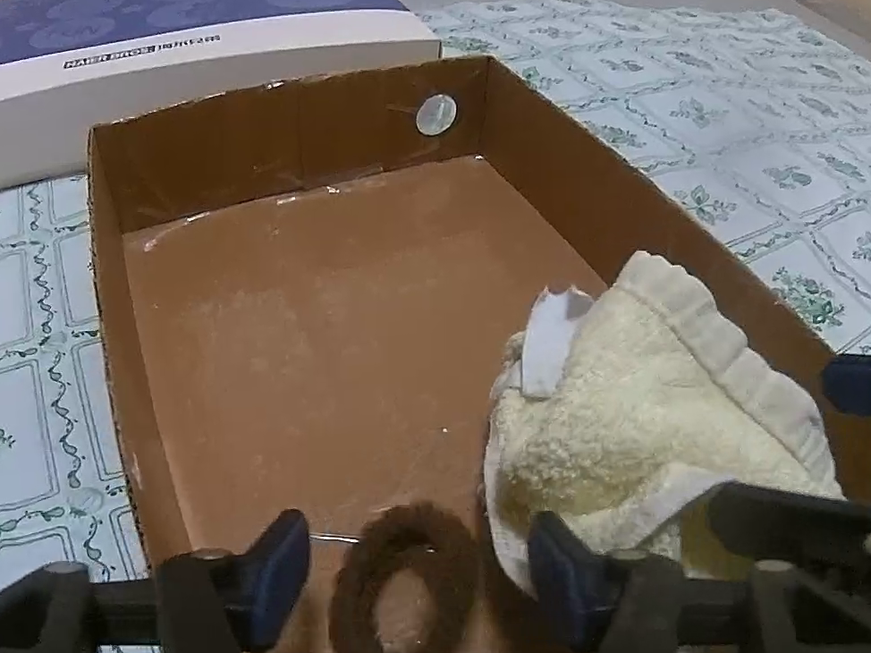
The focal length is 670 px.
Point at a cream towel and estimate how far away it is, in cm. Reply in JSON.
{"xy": [663, 406], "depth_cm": 15.1}
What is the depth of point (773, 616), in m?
0.073
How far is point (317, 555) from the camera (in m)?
0.205
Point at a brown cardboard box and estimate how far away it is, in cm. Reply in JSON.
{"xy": [316, 277], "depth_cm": 29.4}
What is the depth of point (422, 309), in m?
0.285
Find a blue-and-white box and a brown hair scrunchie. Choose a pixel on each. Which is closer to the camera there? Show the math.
Blue-and-white box: pixel (3, 107), depth ≈ 30.2 cm
Brown hair scrunchie: pixel (420, 536), depth ≈ 21.1 cm
Compare the depths: 21.1 < 30.2
Closer: brown hair scrunchie
